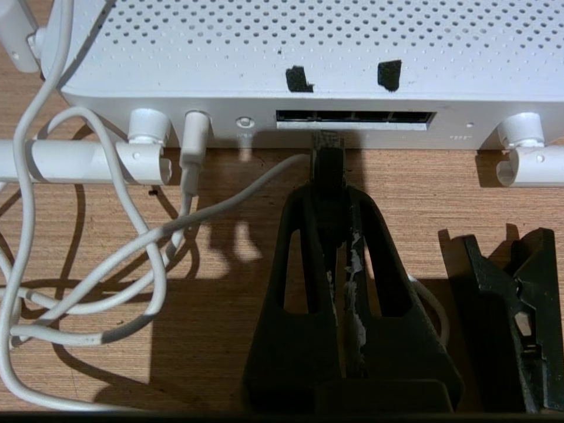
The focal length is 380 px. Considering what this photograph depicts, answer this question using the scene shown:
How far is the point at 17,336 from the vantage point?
0.396 feet

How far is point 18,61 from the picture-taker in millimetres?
146

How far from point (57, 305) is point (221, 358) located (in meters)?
0.06

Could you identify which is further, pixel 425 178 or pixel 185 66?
pixel 425 178

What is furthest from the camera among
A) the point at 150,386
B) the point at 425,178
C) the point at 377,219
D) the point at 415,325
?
the point at 425,178

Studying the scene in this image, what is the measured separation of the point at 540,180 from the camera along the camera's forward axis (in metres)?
0.13

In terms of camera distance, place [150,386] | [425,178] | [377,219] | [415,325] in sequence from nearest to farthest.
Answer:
[415,325] → [377,219] → [150,386] → [425,178]

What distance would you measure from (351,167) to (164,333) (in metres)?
0.10

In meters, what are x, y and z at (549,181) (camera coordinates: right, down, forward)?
(0.092, -0.010, 0.127)

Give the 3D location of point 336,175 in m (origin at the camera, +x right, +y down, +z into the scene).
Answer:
(0.018, -0.011, 0.122)

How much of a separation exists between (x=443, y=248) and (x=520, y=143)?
0.149 ft

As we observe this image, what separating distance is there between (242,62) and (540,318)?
124 millimetres

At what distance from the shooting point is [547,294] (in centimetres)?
11.5

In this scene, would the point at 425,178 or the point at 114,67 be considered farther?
the point at 425,178

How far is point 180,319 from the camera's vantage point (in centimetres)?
13.6

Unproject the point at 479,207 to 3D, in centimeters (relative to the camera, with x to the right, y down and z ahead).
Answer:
(7.8, -0.2, 14.8)

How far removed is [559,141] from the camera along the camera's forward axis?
152 millimetres

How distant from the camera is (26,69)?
0.15 m

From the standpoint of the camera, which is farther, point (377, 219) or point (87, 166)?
point (87, 166)

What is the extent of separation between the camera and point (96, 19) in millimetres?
134

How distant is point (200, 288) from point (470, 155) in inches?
4.75

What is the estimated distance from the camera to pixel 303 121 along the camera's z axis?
0.460ft

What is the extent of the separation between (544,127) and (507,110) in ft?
0.07
